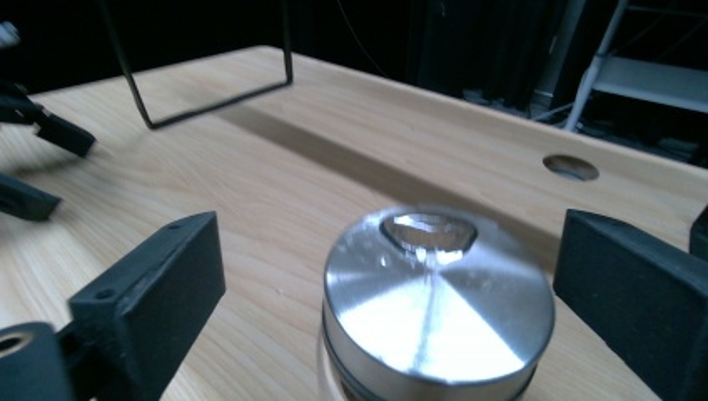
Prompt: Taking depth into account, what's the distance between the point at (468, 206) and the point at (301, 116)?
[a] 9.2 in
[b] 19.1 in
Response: [a]

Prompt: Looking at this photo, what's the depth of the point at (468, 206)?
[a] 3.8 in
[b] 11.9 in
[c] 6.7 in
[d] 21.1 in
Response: [b]

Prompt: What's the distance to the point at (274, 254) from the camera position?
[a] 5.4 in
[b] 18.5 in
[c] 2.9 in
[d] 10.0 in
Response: [d]

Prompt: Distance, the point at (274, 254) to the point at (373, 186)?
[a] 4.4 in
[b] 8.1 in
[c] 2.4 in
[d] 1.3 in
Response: [a]

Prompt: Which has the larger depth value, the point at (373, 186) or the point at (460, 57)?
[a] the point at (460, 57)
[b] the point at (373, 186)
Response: [a]

